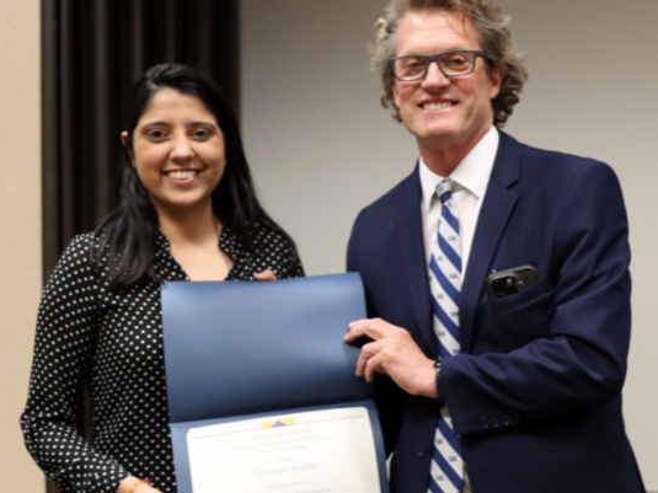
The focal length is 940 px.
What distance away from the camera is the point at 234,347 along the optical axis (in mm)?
1617

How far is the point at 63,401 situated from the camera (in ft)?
5.60

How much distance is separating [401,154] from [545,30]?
2.34ft

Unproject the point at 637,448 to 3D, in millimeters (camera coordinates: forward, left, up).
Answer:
(3359, -1104, -722)

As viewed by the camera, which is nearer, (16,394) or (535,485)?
(535,485)

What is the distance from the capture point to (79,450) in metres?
1.64

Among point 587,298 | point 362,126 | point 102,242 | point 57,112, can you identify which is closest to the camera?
point 587,298

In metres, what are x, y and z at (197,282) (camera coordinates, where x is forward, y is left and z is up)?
(1.68, 0.23, -0.06)

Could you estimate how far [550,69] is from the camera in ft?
11.4

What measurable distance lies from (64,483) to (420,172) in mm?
844

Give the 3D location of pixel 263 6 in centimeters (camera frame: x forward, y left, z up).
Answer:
(396, 27, 100)

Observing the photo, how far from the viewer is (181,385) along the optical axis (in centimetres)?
158

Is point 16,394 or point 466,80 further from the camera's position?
point 16,394

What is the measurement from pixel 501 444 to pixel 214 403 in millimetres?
482

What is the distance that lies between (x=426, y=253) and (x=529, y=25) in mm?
2108

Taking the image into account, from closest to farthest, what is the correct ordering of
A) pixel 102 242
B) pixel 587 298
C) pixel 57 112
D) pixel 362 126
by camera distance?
1. pixel 587 298
2. pixel 102 242
3. pixel 57 112
4. pixel 362 126

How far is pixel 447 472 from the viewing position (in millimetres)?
1566

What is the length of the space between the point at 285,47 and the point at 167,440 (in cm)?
253

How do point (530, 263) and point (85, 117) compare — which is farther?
point (85, 117)

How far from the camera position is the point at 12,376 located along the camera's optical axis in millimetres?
3030

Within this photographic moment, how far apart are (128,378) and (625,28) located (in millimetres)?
2440

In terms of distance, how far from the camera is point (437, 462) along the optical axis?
5.18 feet

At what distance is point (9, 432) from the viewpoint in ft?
9.96
